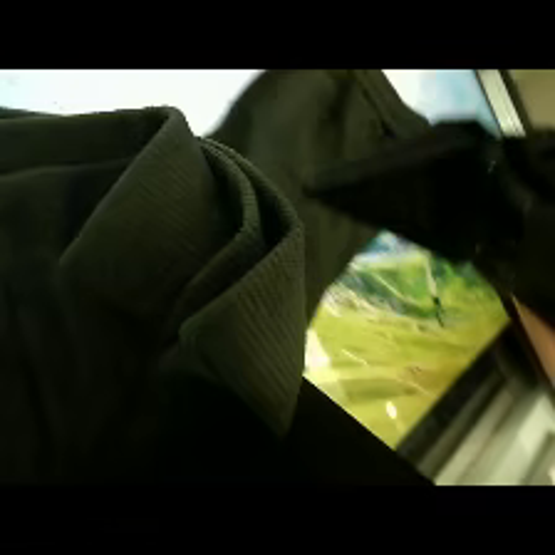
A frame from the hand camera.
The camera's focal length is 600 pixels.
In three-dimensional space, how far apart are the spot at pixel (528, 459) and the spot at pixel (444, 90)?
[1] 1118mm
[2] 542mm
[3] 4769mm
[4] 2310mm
2

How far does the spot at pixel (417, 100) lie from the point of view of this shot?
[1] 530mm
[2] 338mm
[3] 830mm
3

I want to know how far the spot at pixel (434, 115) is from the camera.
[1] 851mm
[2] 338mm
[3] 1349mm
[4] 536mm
1

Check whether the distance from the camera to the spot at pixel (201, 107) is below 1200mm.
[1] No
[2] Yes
2

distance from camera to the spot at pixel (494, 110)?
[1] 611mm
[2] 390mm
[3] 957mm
3

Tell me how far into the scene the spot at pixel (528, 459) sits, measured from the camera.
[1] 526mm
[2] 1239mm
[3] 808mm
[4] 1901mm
3

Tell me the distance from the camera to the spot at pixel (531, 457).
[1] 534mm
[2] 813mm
2

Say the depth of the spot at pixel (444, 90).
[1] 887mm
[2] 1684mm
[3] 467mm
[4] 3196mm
1

